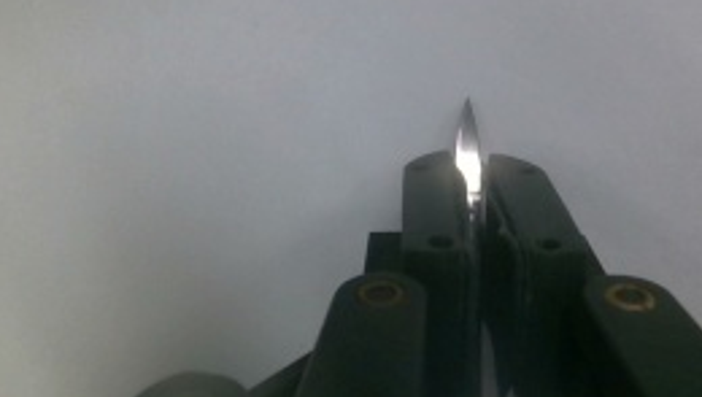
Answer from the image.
The camera's distance to the spot at 411,217 comes out to 84 millimeters.
From where the picture was taken, the spot at 449,376 is about 79 millimeters away.
From the lens, the spot at 114,247 is about 129 millimeters away.
From the lens, the spot at 103,171 is about 133 millimeters away.
In this image, the depth of the spot at 525,20 is roughly 123 millimeters.
The segment joining the spot at 525,20 and the spot at 627,71 has a length of 25 millimeters.
